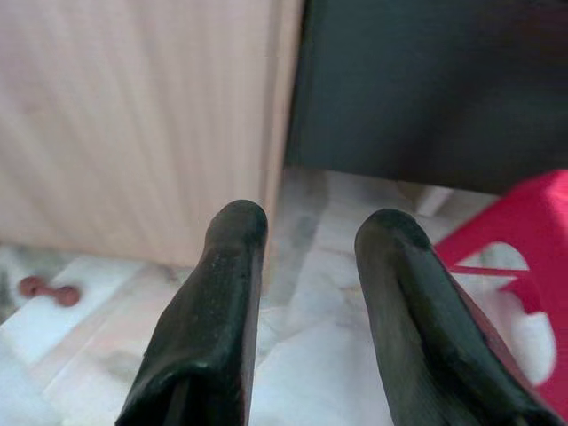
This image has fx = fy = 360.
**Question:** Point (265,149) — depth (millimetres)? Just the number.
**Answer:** 368

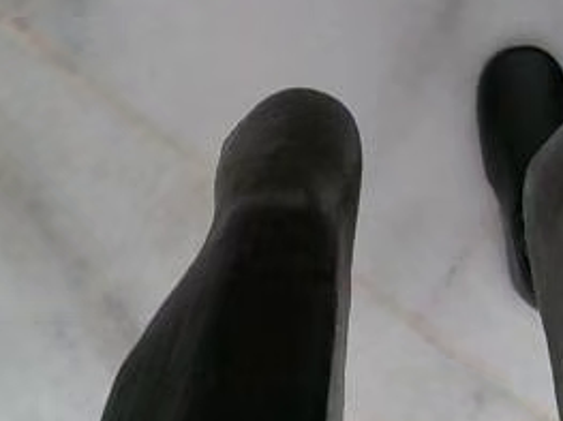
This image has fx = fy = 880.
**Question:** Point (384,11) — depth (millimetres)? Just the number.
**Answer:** 606

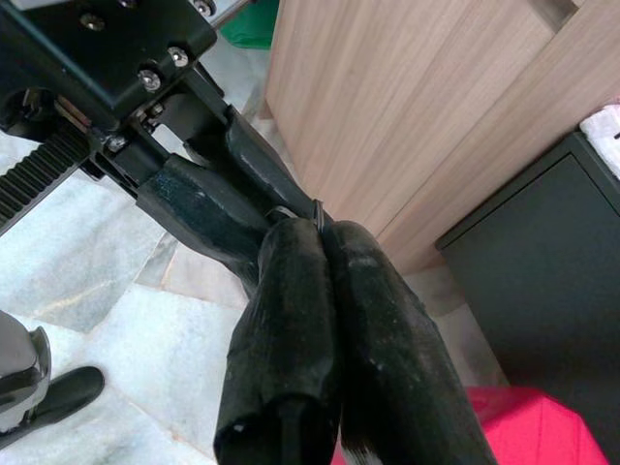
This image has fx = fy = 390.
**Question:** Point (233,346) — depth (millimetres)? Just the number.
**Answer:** 61

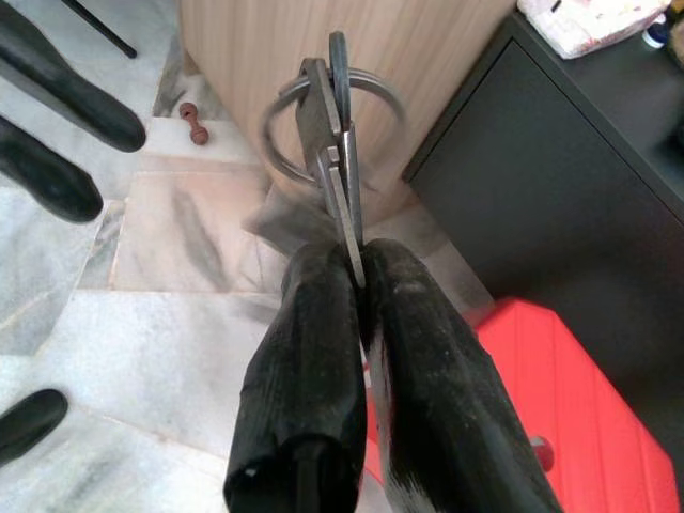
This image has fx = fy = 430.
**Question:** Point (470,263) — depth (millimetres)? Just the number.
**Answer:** 728

